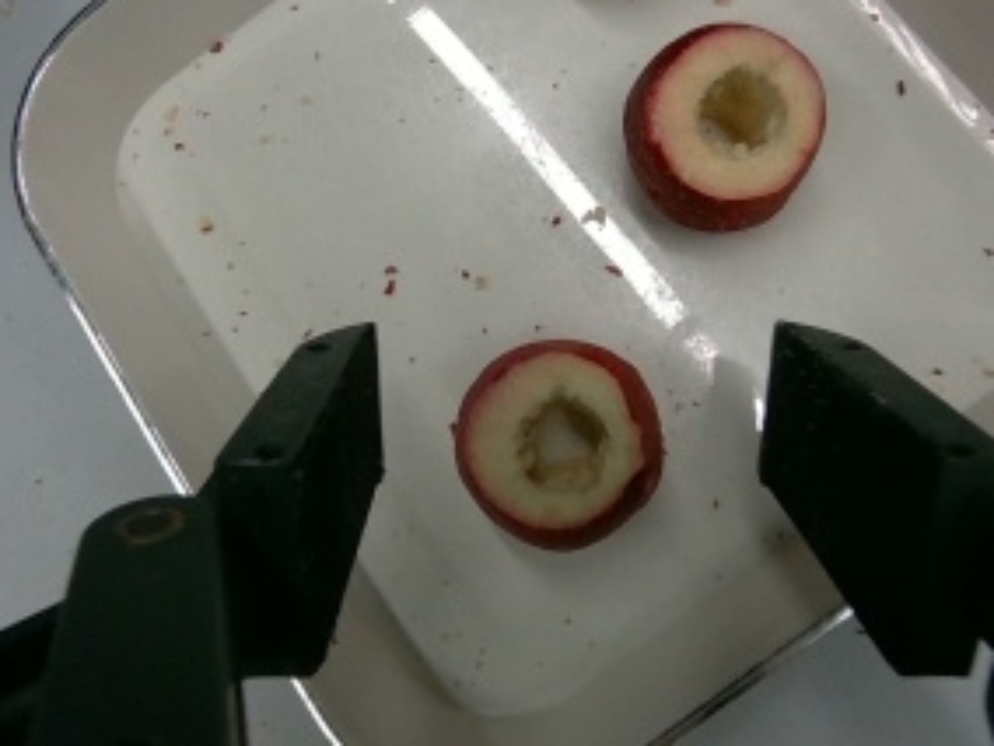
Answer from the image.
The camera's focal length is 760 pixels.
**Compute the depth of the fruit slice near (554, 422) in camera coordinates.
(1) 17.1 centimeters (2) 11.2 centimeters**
(2) 11.2 centimeters

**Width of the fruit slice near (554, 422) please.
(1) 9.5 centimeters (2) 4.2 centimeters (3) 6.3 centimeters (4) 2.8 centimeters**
(4) 2.8 centimeters

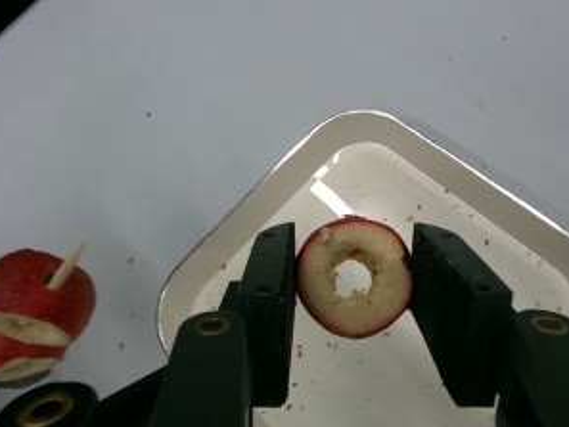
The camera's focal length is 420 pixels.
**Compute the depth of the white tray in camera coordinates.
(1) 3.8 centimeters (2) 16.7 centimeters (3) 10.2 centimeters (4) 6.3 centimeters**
(2) 16.7 centimeters

